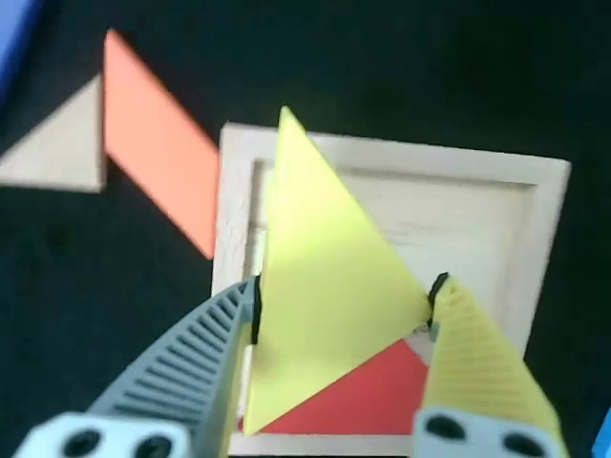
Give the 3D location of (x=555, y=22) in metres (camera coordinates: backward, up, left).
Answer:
(-0.145, 0.067, -0.087)

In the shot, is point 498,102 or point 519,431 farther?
point 498,102

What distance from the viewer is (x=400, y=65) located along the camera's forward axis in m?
0.14

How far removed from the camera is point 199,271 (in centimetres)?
15.1

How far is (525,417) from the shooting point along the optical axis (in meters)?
0.08

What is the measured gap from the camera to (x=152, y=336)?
0.15 meters

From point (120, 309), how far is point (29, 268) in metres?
0.03

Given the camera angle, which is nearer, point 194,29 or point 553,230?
point 194,29

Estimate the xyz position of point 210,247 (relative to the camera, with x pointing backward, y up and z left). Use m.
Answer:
(-0.145, -0.008, 0.028)

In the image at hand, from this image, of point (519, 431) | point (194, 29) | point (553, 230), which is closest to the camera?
point (519, 431)

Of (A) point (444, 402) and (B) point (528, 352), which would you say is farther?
(B) point (528, 352)

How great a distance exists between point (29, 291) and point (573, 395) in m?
0.21

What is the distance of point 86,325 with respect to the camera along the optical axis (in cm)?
15.1

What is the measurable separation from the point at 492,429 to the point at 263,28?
0.400ft

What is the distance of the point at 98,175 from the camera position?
0.14 m

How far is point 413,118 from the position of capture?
0.15 m

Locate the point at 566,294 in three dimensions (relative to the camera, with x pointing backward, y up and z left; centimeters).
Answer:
(-16.8, -2.7, -10.5)

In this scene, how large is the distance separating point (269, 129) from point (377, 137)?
0.120ft

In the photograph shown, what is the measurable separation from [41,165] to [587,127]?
18.3 centimetres

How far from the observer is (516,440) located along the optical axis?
0.231ft

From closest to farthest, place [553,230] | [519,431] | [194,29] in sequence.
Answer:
1. [519,431]
2. [194,29]
3. [553,230]

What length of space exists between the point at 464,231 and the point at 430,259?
0.02 metres

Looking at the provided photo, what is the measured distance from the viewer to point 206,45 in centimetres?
13.5
